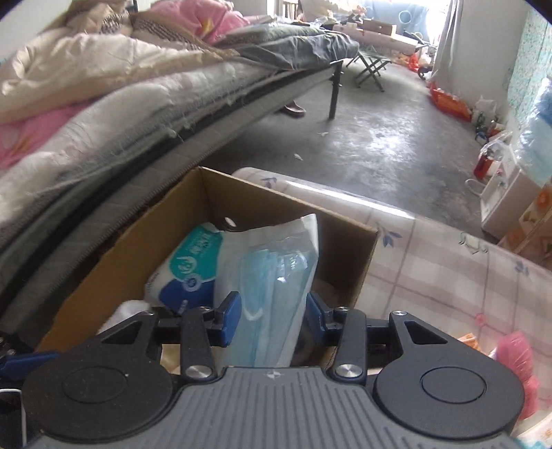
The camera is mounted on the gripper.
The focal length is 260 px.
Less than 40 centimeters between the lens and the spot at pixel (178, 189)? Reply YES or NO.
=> YES
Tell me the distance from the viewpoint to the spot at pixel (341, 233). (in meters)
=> 0.243 meters or so.
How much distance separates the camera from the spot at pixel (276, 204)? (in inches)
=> It's about 10.3 inches away.
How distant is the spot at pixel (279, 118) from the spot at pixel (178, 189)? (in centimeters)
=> Roughly 126.3 centimeters.
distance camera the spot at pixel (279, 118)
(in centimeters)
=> It's 136.1 centimeters away.
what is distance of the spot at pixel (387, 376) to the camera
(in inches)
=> I'd estimate 2.1 inches.
